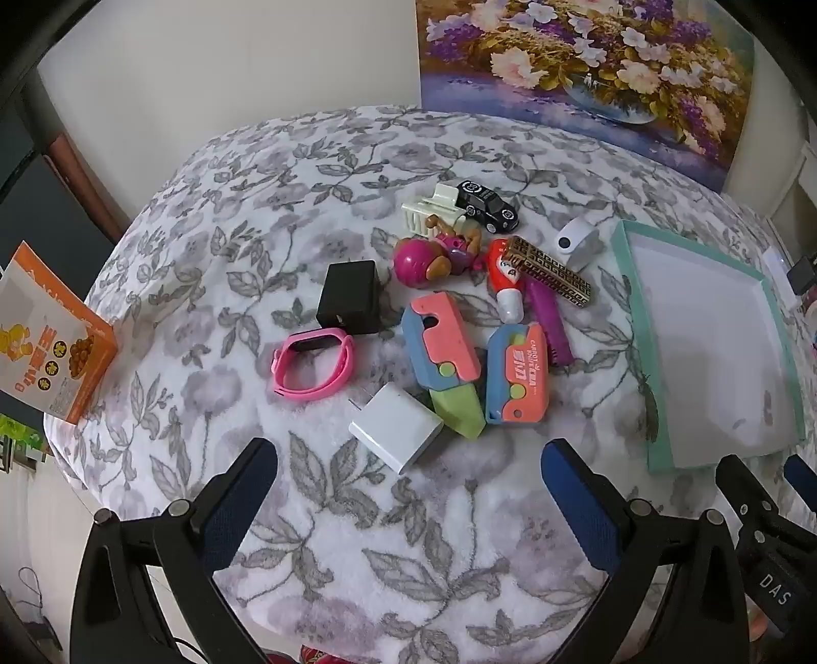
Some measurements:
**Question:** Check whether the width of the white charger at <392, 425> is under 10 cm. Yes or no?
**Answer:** Yes

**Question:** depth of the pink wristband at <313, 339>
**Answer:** About 22.5 cm.

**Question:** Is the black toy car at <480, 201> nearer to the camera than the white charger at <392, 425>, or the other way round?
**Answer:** Looks like the white charger.

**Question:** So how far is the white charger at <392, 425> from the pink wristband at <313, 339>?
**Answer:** Just about 9.1 cm.

